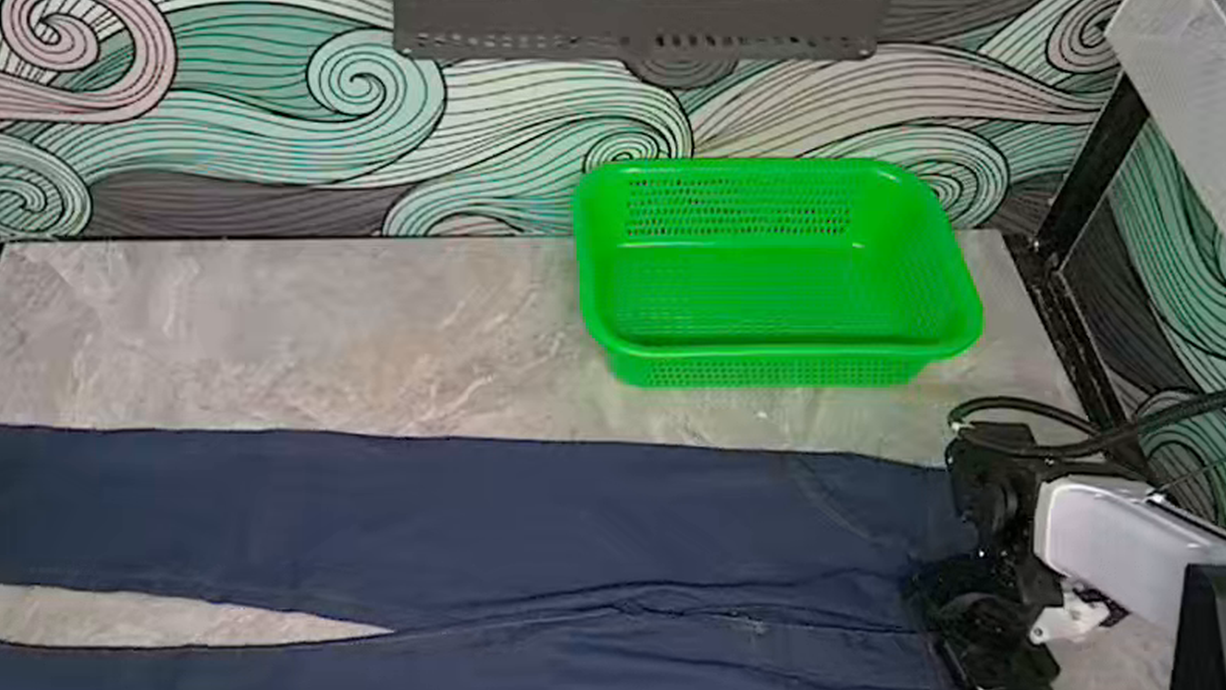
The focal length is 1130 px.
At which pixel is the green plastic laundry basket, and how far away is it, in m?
(692, 273), 1.220 m
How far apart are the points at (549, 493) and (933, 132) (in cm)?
57.1
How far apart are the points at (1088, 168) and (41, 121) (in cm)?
110.8
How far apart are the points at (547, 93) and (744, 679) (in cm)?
61.3
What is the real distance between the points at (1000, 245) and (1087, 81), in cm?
20.0
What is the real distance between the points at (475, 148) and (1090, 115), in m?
0.636
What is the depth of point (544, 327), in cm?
117.8
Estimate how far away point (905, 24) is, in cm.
109.4
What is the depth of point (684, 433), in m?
1.090
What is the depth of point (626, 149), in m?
1.219
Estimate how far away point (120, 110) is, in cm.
116.7
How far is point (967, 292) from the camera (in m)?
1.061
